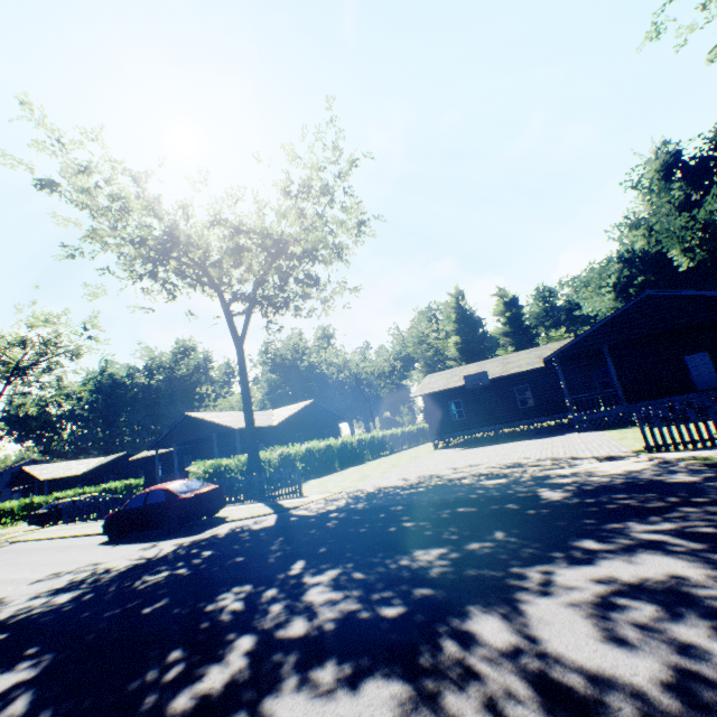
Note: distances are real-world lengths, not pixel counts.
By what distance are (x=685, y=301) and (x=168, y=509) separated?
25.6 m

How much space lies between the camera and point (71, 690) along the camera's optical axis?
3656 millimetres

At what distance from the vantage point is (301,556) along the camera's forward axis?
22.0 ft

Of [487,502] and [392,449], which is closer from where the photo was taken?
[487,502]

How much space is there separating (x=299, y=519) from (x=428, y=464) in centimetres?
1009

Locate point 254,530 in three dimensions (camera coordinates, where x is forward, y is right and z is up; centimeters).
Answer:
(996, -288, -478)

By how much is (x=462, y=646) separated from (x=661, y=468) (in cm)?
761

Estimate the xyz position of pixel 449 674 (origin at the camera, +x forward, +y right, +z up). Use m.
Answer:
(2.83, 0.72, -2.50)

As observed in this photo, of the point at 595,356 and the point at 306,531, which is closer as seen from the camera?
the point at 306,531

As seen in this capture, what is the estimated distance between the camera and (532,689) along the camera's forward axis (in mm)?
2527

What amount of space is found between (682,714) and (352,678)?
224 centimetres

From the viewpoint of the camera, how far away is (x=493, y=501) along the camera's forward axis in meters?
8.08

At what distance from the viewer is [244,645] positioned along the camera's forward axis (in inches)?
153

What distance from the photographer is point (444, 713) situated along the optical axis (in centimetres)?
247

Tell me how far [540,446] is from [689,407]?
821 centimetres

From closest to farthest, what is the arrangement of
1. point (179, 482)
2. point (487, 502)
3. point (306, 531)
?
point (487, 502)
point (306, 531)
point (179, 482)

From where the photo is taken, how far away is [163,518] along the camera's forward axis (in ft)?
40.8

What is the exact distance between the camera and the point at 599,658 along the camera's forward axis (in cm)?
270

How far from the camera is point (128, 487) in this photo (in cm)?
4831

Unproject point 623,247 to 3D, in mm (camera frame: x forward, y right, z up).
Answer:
(35250, 26052, 10961)

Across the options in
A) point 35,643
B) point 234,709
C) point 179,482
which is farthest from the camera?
point 179,482

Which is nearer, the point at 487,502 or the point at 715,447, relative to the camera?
the point at 487,502

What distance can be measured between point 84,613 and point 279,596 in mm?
3583
